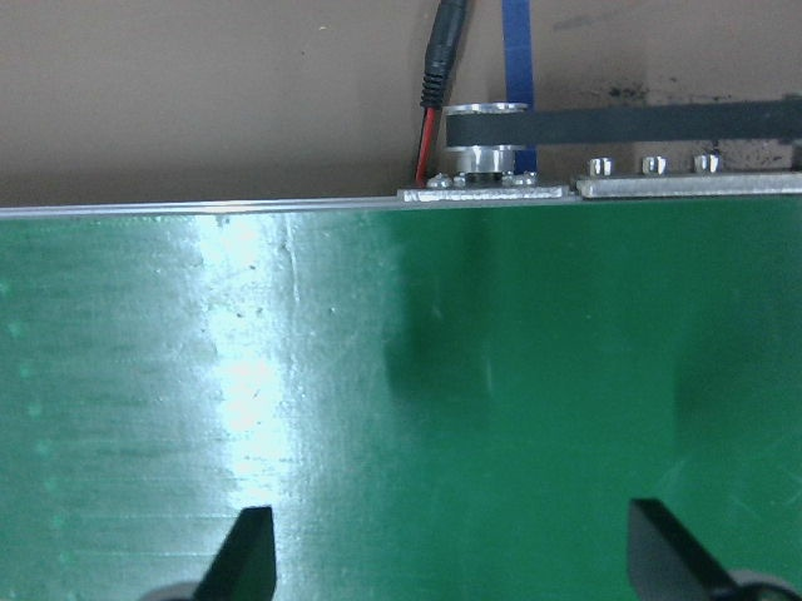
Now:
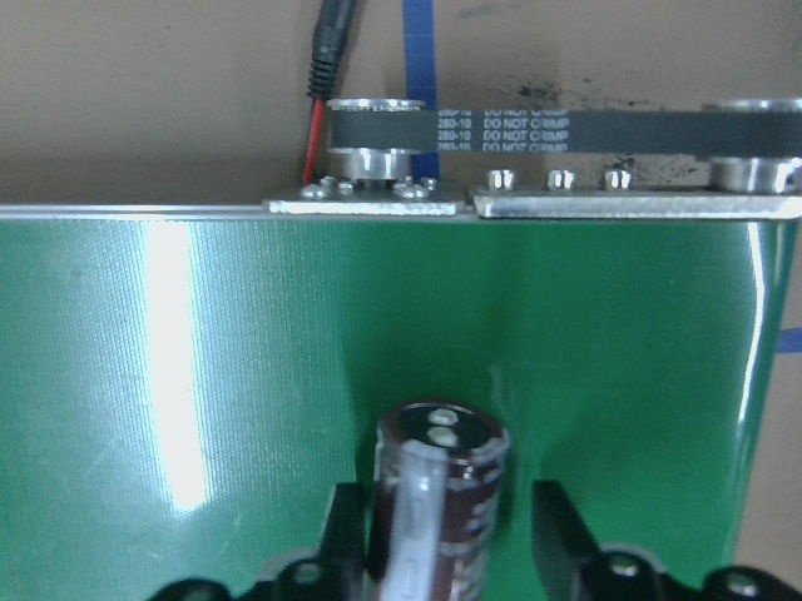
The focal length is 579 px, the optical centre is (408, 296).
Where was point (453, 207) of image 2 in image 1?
[559, 190]
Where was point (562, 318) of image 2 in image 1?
[657, 286]
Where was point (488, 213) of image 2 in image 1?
[591, 194]
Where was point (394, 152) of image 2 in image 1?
[501, 148]
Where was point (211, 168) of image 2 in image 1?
[336, 171]
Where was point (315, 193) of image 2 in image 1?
[439, 184]
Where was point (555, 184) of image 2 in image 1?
[650, 169]
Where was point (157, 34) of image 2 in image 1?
[293, 59]
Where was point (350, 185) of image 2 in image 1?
[463, 179]
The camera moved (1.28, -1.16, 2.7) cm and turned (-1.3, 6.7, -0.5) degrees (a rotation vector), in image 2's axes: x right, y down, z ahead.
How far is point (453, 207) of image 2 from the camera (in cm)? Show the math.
Same point in image 1: (559, 190)
Lens distortion: small
With the camera's turn undone = (559, 190) rotated by (1.3, -6.7, 0.5) degrees = (490, 180)
Parallax in x = 490 - 453 = 37 px
Pixels from centre = 490 - 408 = 82 px
Depth = (focal length · move right - pixels from centre · move ahead) / parallax = (579 · 1.28 - 82 · 2.7) / 37 = (741.12 - 221.4) / 37 = 519.72 / 37 = 14.0 cm
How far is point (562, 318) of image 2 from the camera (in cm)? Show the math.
Same point in image 1: (657, 286)
Lens distortion: small
With the camera's turn undone = (657, 286) rotated by (1.3, -6.7, 0.5) degrees = (581, 275)
Parallax in y = 275 - 318 = -43 px
Pixels from centre = 275 - 296 = -21 px
Depth = (focal length · move down - pixels from centre · move ahead) / parallax = (579 · (-1.16) - (-21) · 2.7) / (-43) = (-671.64 - (-56.7)) / (-43) = -614.94 / (-43) = 14.3 cm
